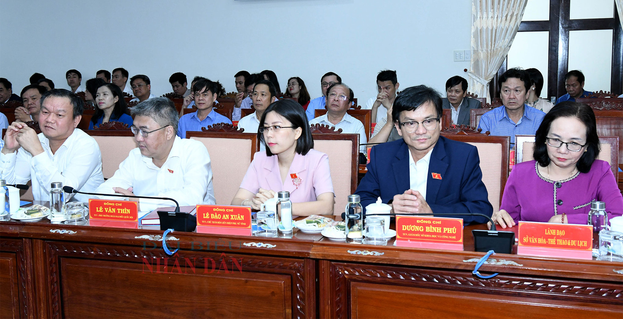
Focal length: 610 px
1. Please tell me how long the clear water bottle near (597,223) is. No need to be exact. Answer in a sentence.
I'd guess 0.2 metres.
2. In the real world, how long is the red name plate near (555,240)? No need to be exact. Answer in a sentence.
I'd put the red name plate near (555,240) at 0.2 metres.
3. Camera-to-microphone near (116,195) range? No need to be exact. Tell me briefly.
Roughly 2.4 metres from the viewpoint.
4. Estimate which is larger: the eyeglasses near (424,123) or the microphone near (116,195). Tell me briefly.
Looks like the microphone.
5. Is the clear water bottle near (597,223)'s width under 0.1 metres? Reply YES or NO.
YES
6. Who's farther from the camera here, the eyeglasses near (424,123) or the red name plate near (555,240)? Answer in a sentence.
The farther one is the eyeglasses.
